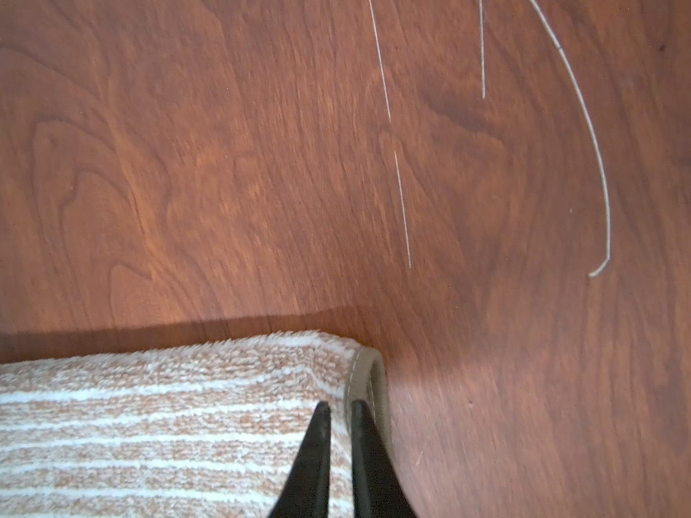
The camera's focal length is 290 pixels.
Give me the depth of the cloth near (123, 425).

13.2 cm

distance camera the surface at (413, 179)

12.4 cm

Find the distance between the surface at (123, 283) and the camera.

14.3 cm

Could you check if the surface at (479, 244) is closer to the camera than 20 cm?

Yes

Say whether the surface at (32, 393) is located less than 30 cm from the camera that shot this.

Yes

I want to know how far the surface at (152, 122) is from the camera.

13.6 cm

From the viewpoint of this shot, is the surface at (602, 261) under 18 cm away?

Yes

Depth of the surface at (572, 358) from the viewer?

12.1 cm

